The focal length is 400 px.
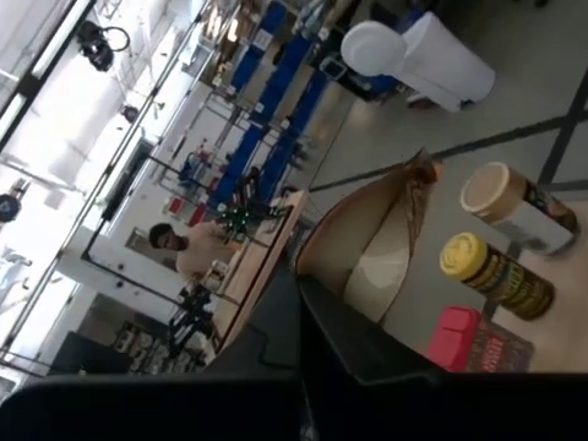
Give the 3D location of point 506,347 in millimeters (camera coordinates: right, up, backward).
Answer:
(199, -119, -383)

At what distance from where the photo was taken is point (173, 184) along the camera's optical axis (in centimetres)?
426.0

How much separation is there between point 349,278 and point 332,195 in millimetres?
4128

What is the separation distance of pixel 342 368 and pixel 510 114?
2.56m

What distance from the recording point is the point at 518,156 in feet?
6.67

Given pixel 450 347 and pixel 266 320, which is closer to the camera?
pixel 266 320

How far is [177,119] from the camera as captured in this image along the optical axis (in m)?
4.56

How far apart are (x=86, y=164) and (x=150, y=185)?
3.380 feet

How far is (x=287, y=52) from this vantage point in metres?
4.17

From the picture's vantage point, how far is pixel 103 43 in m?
3.96

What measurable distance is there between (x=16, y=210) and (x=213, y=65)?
269.4 centimetres

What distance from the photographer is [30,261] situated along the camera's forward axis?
4.25 m

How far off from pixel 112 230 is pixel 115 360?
207.3 centimetres

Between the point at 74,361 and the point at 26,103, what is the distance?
1608 mm

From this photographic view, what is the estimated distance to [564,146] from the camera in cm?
180.9

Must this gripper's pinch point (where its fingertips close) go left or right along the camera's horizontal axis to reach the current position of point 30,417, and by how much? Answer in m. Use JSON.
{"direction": "left", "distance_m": 0.027}

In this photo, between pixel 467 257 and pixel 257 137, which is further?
pixel 257 137

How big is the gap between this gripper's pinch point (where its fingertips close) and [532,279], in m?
0.37

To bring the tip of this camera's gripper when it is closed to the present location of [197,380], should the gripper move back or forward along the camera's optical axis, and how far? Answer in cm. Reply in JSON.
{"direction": "back", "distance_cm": 7.5}

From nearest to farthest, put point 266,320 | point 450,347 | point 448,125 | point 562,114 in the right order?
point 266,320, point 450,347, point 562,114, point 448,125

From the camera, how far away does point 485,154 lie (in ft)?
7.49

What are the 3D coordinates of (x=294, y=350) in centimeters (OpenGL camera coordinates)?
(0.0, -2.1, -6.5)

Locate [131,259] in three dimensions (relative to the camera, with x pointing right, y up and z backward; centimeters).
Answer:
(-169.5, -40.2, -402.5)

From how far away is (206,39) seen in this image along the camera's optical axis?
15.837 ft

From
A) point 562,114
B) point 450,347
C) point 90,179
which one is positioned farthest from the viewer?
point 90,179

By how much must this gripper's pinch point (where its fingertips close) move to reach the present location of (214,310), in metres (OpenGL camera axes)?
(-0.582, -0.636, -2.745)
